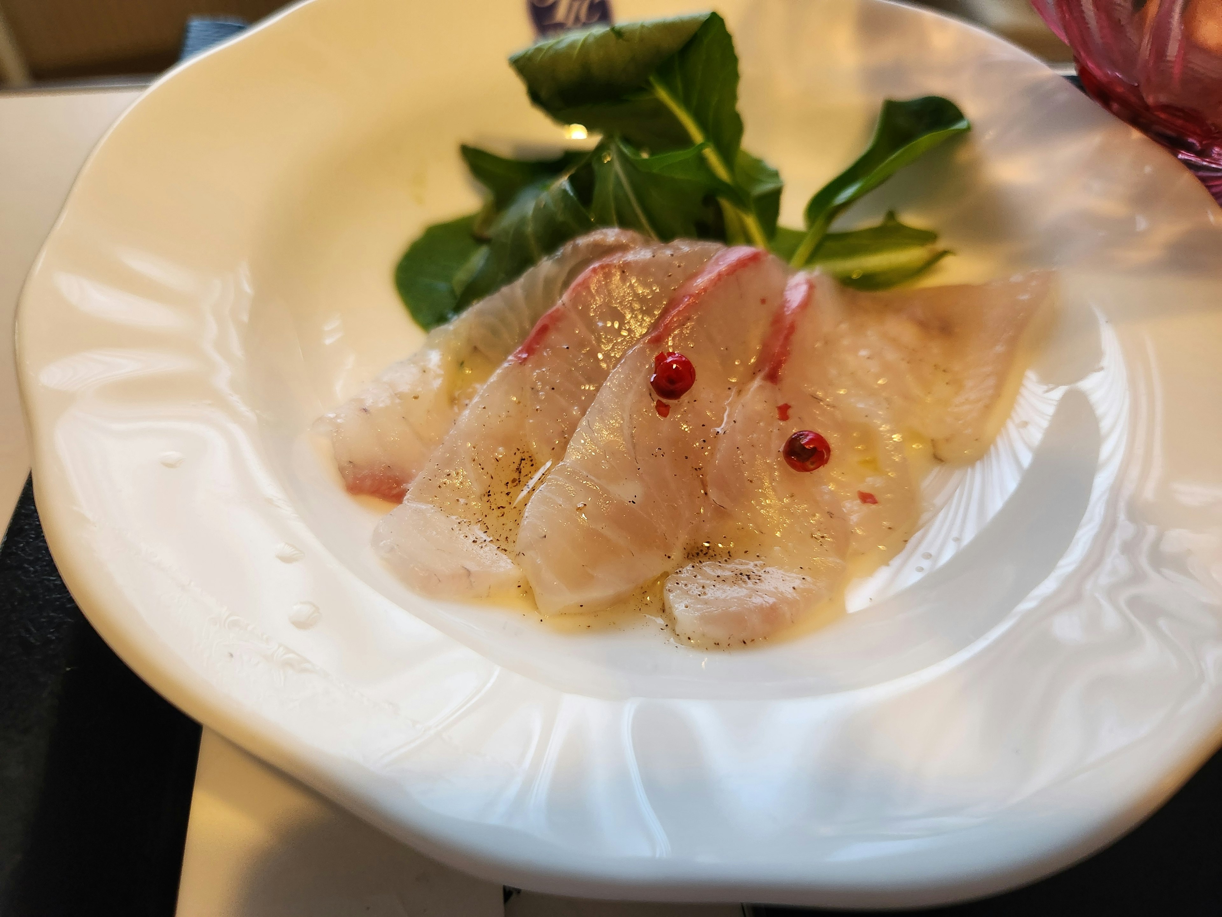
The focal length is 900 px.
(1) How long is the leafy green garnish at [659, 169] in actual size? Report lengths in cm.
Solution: 10 cm or so.
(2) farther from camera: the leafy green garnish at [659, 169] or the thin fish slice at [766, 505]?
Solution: Farther: the leafy green garnish
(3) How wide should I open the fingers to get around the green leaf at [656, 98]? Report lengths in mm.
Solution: Roughly 26 mm.
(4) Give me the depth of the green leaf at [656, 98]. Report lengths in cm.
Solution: Somewhere near 16 cm.
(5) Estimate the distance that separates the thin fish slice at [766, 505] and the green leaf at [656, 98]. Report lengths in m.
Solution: Close to 0.08 m.
